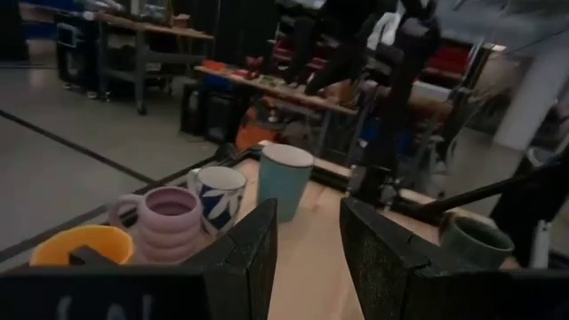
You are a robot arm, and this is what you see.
Prompt: Splitting the photo into two halves along a vertical line through the gripper, is the lavender mug at (169,207) found in the left or right part?
Response: left

Prompt: Which direction, left or right, would the orange mug at (105,238) travel in this view if relocated farther from the gripper on the same side?
Response: left

Prompt: Counting pixel columns from the left edge, does the lavender mug at (169,207) sit in a lower-numbered column than the pale teal mug at (287,163)?
Response: yes

Prompt: Dragging the orange mug at (105,238) to the right in the image: toward the centre or away from the centre?
Response: toward the centre

Prompt: To crop the white patterned mug at (216,182) out of the photo while keeping the orange mug at (105,238), which edge should you trim from: top or bottom?
Response: top

